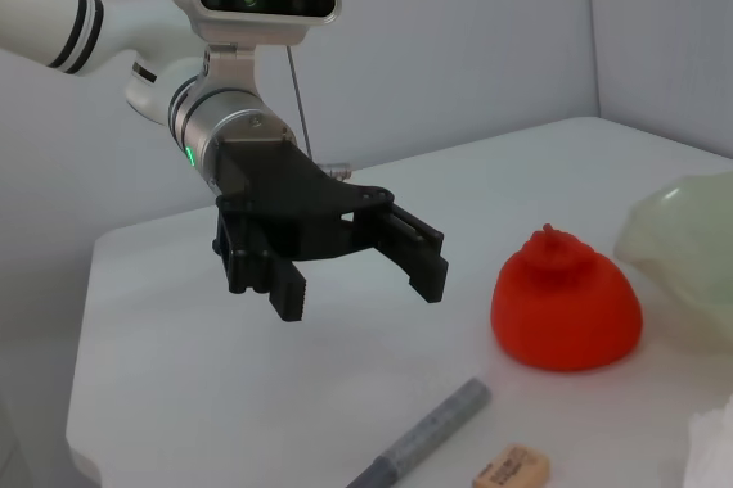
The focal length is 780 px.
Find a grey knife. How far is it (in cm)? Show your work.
Position in the image: (425, 434)
Opposite edges: (411, 429), (431, 454)
Apparent size = sqrt((431 - 411)^2 + (454 - 429)^2) = 32 px
Physical size: about 1.6 cm
Distance from the camera = focal length * physical size / apparent size = 780 * 1.6 / 32 = 39.0 cm
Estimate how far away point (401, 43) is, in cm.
89.7
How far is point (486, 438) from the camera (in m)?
0.41
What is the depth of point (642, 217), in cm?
51.6
